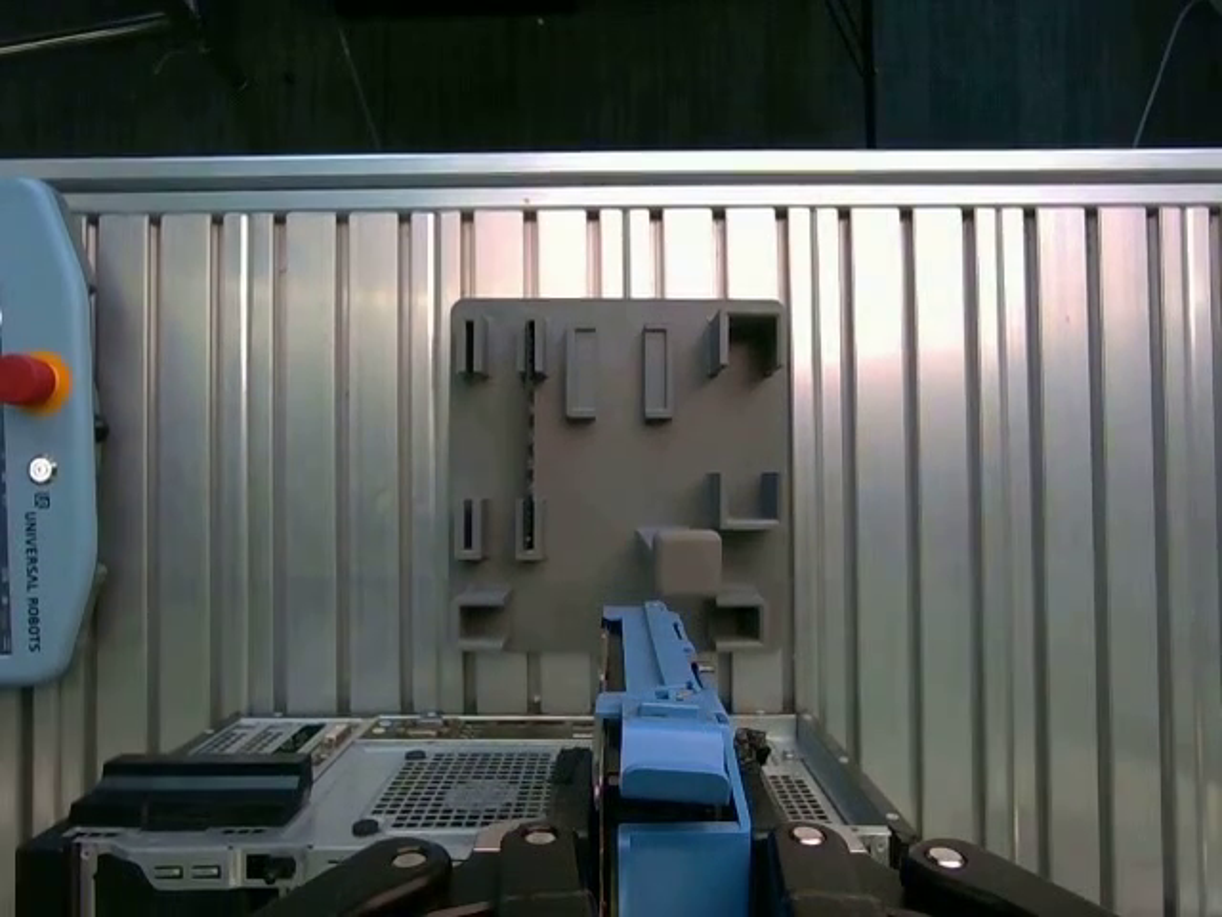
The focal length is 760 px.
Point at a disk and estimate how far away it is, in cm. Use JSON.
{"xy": [665, 738], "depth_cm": 12.7}
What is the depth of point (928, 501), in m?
0.472
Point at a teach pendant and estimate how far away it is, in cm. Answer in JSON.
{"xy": [39, 421], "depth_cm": 42.6}
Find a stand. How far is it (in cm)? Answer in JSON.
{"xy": [619, 478], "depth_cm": 46.2}
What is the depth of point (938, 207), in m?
0.476
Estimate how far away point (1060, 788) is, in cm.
46.9
